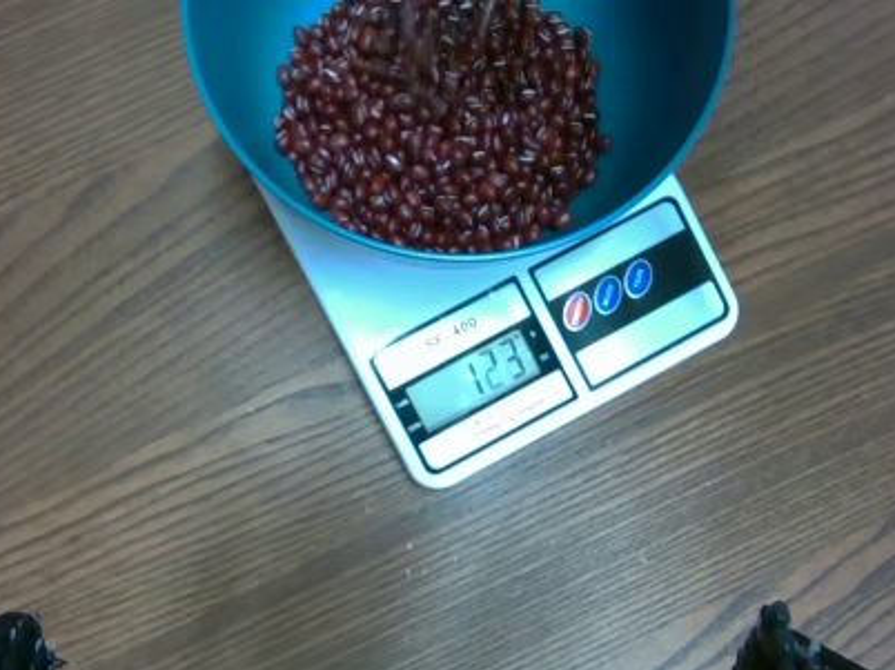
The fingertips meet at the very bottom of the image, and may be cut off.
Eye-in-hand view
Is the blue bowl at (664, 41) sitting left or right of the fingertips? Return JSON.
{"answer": "right"}
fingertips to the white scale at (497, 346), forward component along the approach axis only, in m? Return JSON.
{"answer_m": 0.201}
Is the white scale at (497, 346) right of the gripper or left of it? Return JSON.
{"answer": "right"}
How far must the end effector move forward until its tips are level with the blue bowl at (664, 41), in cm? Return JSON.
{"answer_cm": 21.2}
